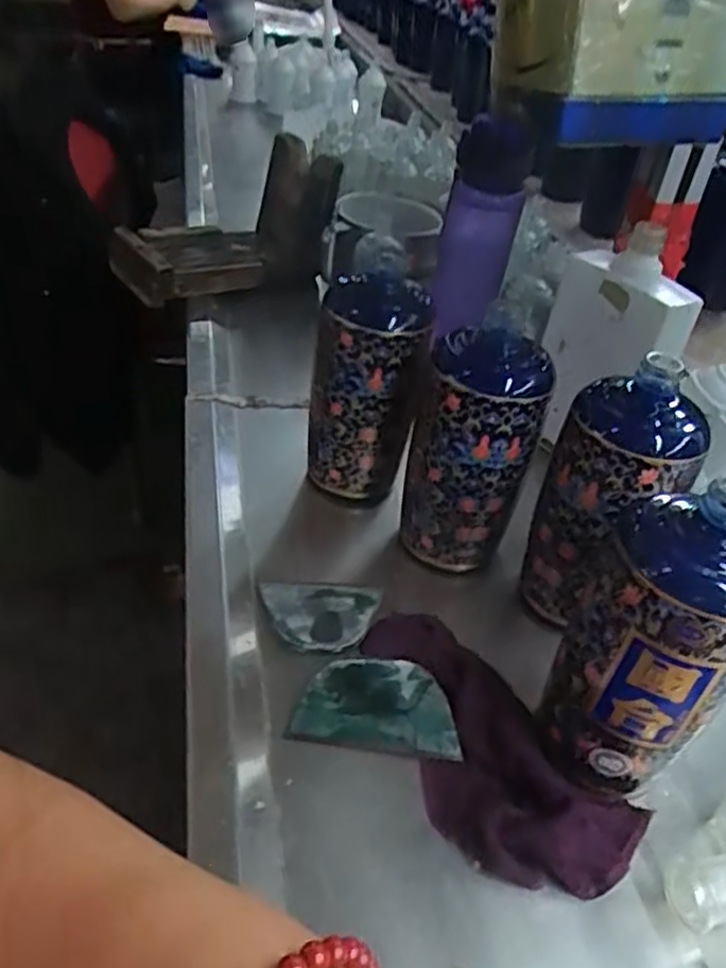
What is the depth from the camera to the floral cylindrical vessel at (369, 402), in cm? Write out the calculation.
Opposite edges: (383, 272), (355, 503)
Real span across the view ≈ 17.6 cm
Span in pixels = √((383 − 355)² + (503 − 272)²) = 233 px
Focal length ≈ 740 px
Depth = focal length × real span ÷ span in pixels = 740 × 17.6 ÷ 233 = 55.9 cm
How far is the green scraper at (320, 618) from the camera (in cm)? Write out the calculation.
Opposite edges: (258, 592), (381, 598)
Real span across the view ≈ 8.0 cm
Span in pixels = √((381 − 258)² + (598 − 592)²) = 123 px
Depth = focal length × real span ÷ span in pixels = 740 × 8.0 ÷ 123 = 48.1 cm
